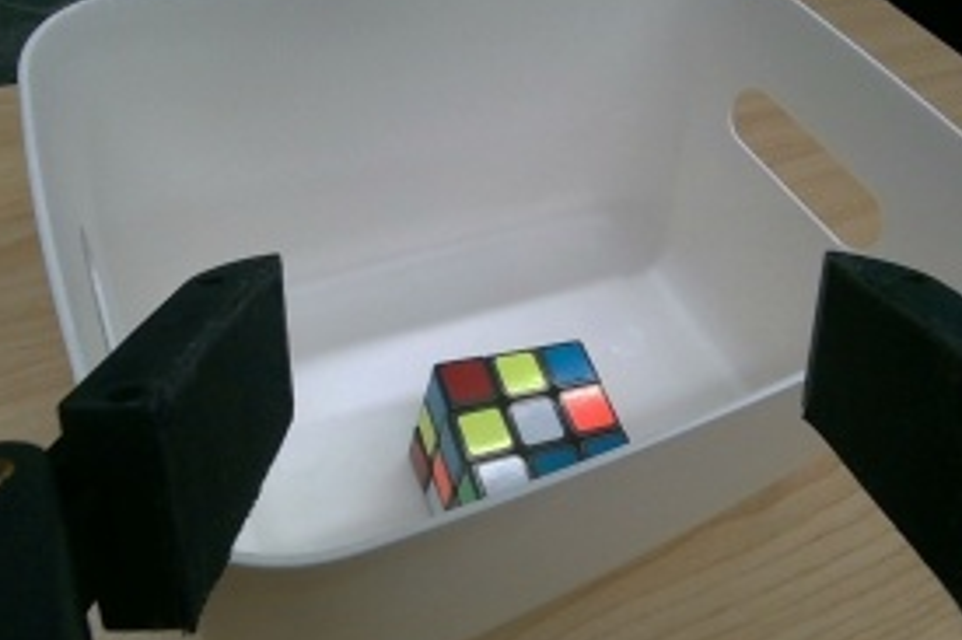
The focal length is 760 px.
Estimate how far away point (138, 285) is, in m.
0.267
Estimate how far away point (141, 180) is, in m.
0.252
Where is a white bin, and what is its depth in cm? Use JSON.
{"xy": [432, 124], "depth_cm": 30.7}
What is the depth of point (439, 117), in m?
0.306
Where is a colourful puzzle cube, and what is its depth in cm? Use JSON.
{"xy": [519, 417], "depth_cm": 24.3}
